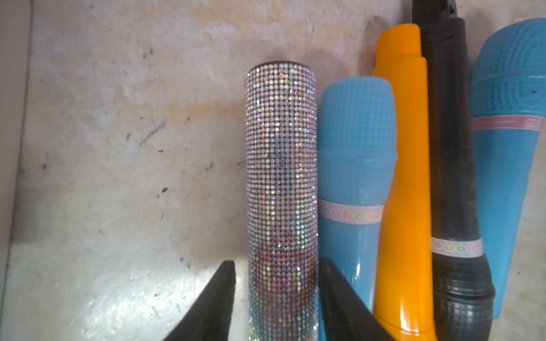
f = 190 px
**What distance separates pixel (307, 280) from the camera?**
Looks like 9.0 cm.

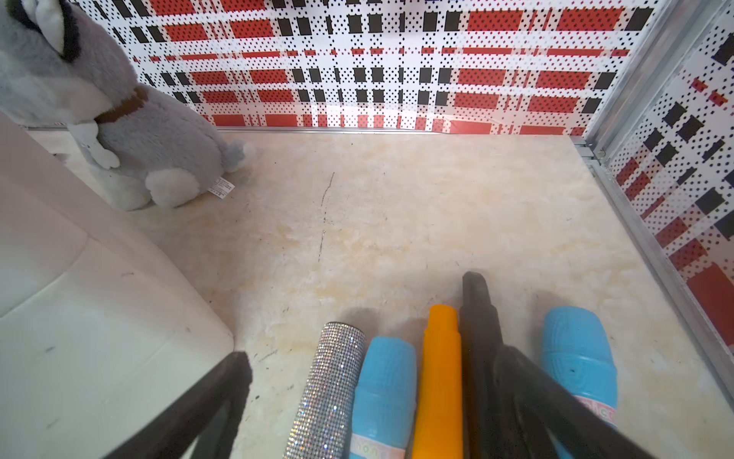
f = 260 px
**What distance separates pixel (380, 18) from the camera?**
Looks like 37.0 cm.

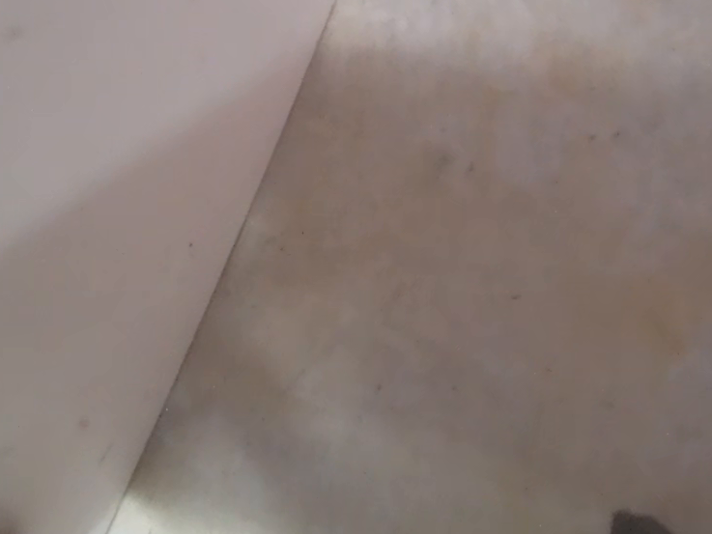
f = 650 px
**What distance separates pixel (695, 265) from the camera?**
Looks like 11.3 cm.

